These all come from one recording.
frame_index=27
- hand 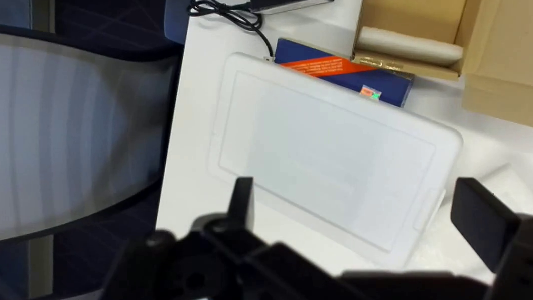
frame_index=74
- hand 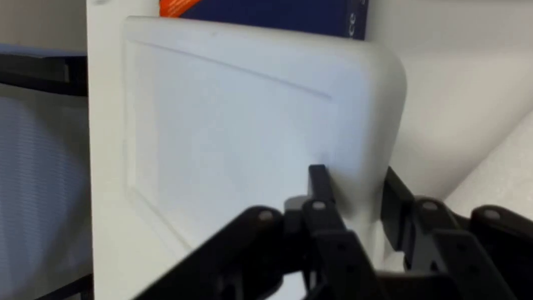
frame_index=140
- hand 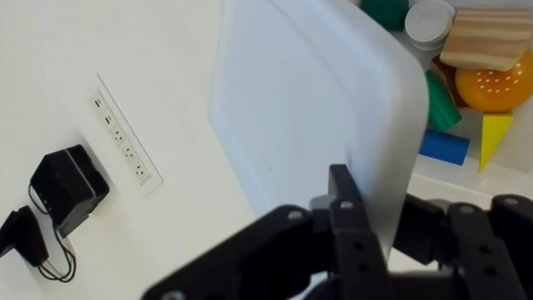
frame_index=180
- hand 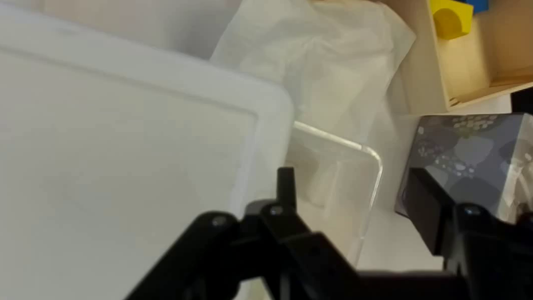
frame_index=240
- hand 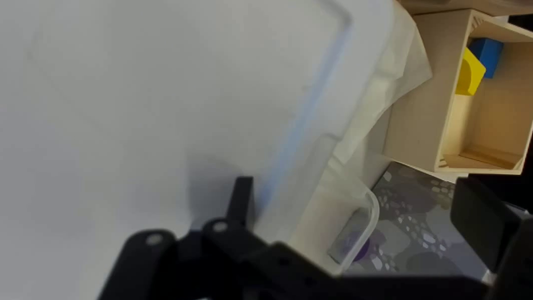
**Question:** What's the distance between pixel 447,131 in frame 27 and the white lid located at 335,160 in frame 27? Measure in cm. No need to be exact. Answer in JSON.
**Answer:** {"estimate_cm": 14}

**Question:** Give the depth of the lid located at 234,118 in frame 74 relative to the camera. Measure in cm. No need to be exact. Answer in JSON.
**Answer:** {"estimate_cm": 22}

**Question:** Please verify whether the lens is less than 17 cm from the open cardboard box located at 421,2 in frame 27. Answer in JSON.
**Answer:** {"estimate": false}

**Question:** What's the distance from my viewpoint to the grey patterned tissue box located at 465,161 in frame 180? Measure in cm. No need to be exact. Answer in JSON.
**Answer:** {"estimate_cm": 33}

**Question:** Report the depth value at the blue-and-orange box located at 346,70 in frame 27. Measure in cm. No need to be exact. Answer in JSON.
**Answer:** {"estimate_cm": 46}

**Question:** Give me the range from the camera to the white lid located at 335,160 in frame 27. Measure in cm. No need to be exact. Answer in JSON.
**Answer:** {"estimate_cm": 48}

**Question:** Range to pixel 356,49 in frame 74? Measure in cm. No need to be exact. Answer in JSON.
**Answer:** {"estimate_cm": 14}

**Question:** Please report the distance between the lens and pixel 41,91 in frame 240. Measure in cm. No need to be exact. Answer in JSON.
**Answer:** {"estimate_cm": 14}

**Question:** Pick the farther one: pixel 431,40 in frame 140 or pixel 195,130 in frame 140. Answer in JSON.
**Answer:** {"estimate": "pixel 195,130 in frame 140"}

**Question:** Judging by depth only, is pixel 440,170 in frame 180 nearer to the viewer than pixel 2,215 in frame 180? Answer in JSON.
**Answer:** {"estimate": false}

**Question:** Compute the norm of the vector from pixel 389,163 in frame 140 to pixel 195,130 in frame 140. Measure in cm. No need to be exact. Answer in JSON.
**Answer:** {"estimate_cm": 50}

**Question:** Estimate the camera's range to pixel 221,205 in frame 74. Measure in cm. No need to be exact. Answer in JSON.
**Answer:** {"estimate_cm": 25}

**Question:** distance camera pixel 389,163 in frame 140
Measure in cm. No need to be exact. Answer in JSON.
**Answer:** {"estimate_cm": 13}

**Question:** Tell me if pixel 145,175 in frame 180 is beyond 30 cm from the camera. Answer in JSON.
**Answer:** {"estimate": false}

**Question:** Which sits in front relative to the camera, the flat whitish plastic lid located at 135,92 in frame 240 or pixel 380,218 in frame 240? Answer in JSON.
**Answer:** {"estimate": "flat whitish plastic lid located at 135,92 in frame 240"}

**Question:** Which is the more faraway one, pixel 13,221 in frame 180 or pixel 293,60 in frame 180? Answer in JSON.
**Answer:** {"estimate": "pixel 293,60 in frame 180"}

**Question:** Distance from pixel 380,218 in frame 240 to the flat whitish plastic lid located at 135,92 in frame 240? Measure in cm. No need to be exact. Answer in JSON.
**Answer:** {"estimate_cm": 26}

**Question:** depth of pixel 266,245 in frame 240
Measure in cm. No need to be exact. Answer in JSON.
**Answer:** {"estimate_cm": 10}

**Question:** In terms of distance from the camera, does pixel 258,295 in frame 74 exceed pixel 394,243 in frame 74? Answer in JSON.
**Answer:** {"estimate": false}

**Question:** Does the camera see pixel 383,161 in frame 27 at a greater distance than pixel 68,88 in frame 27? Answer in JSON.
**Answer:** {"estimate": false}

